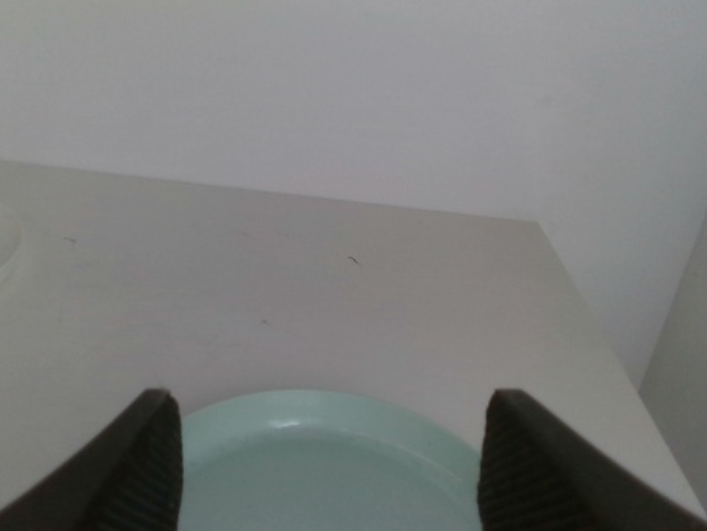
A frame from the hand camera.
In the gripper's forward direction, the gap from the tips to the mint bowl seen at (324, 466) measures 18 centimetres.
